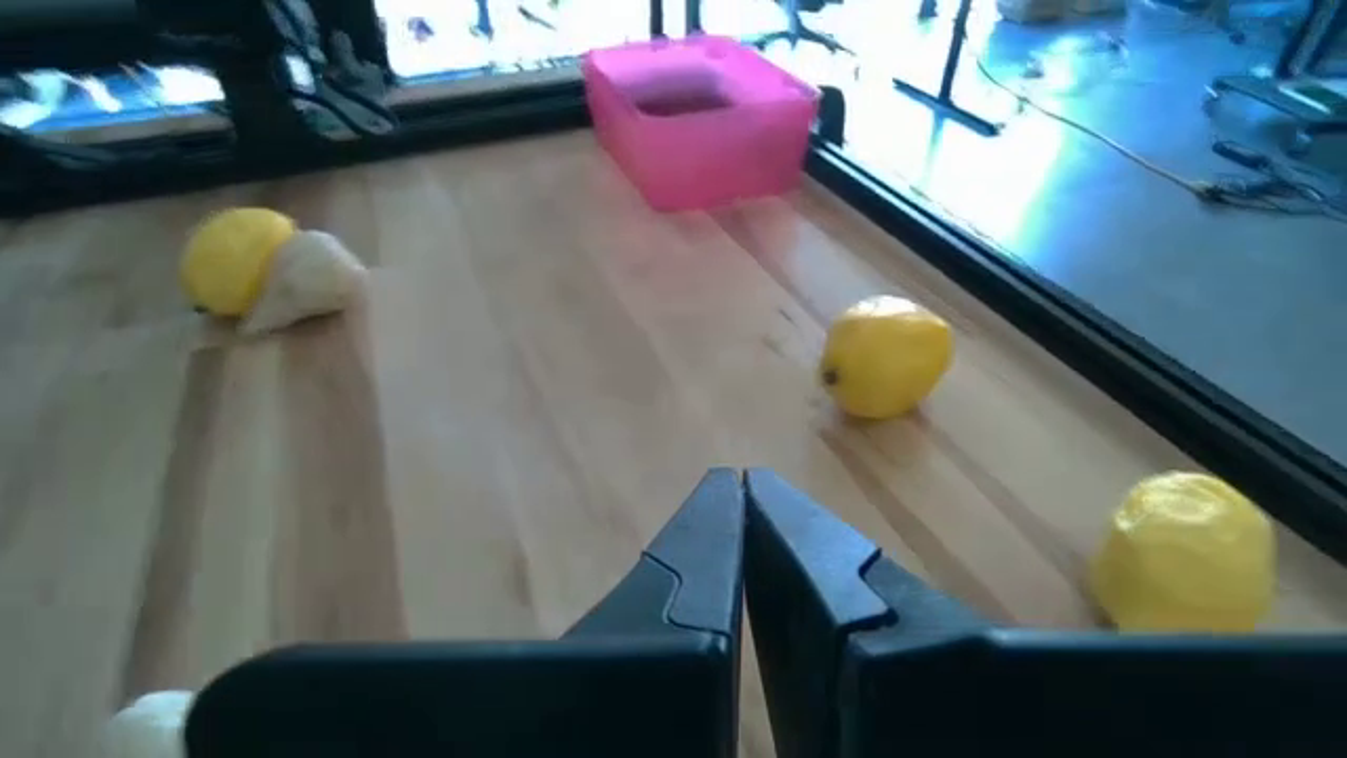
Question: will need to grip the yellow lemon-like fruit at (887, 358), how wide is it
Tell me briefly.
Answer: About 5.5 centimeters across.

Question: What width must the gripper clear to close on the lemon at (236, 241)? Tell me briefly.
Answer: The lemon at (236, 241): about 4.5 centimeters.

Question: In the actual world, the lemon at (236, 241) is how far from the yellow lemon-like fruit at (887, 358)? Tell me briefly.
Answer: Estimated: 33.3 centimeters.

